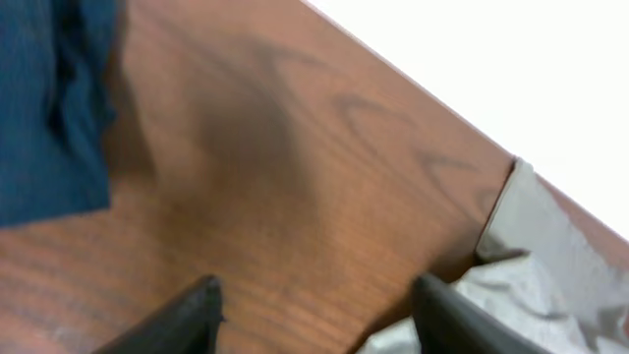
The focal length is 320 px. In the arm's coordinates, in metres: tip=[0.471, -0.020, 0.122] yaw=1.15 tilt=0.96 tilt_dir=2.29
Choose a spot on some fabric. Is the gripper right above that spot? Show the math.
Fabric: pixel (60, 167)
Going straight down, the gripper lands at: (208, 298)
Offset right in the picture ≈ -0.079 m
Offset up in the picture ≈ 0.044 m
Picture right, in the arm's axes = (cos(yaw), sin(yaw)) = (cos(1.15), sin(1.15)) = (0.408, 0.913)
Picture up, in the arm's axes = (-sin(yaw), cos(yaw)) = (-0.913, 0.408)
Move = offset right × picture right + offset up × picture up = -0.079 × (0.408, 0.913) + 0.044 × (-0.913, 0.408) = (-0.072, -0.054) m
New position = tip + move = (0.471, -0.020) + (-0.072, -0.054) = (0.399, -0.074) m
Length of the move = √((-0.072)² + (-0.054)²) = 0.090 m
Lined up (within 0.02 m)? 0.090 ≥ 0.02, so no
